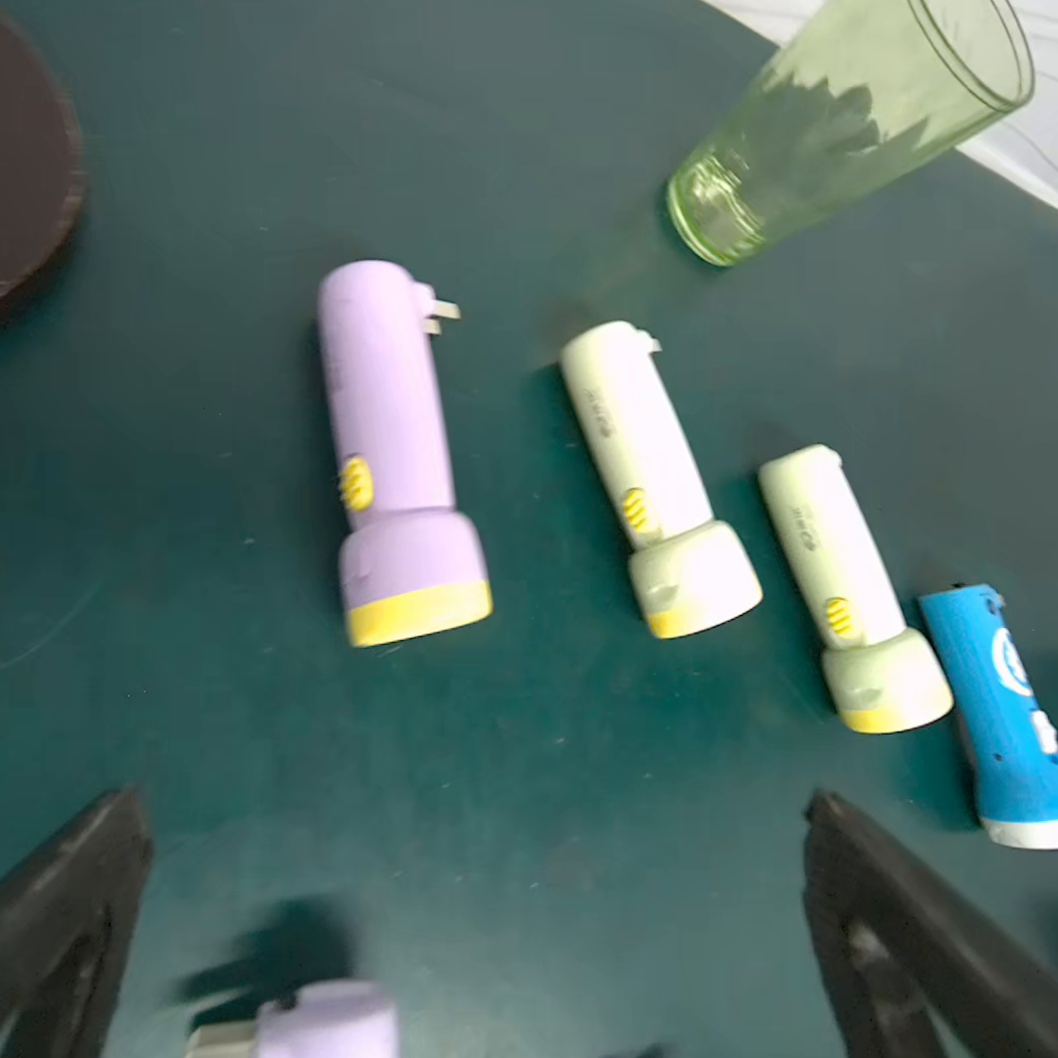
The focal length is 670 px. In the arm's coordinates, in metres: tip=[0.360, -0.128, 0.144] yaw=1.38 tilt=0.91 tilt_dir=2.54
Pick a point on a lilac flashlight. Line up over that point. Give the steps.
Lilac flashlight: pixel (410, 553)
Spot straight below the gripper: (282, 767)
Error right in the picture ≈ 0.025 m
Error up in the picture ≈ 0.057 m
Picture right, in the arm's axes = (cos(yaw), sin(yaw)) = (cos(1.38), sin(1.38)) = (0.190, 0.982)
Picture up, in the arm's axes = (-sin(yaw), cos(yaw)) = (-0.982, 0.190)
Move = error right × picture right + error up × picture up = 0.025 × (0.190, 0.982) + 0.057 × (-0.982, 0.190) = (-0.051, 0.035) m
Target = tip + move = (0.360, -0.128) + (-0.051, 0.035) = (0.309, -0.093) m
Length of the move = √((-0.051)² + 0.035²) = 0.062 m
Lined up already (within 0.02 m)? 0.062 ≥ 0.02, so no
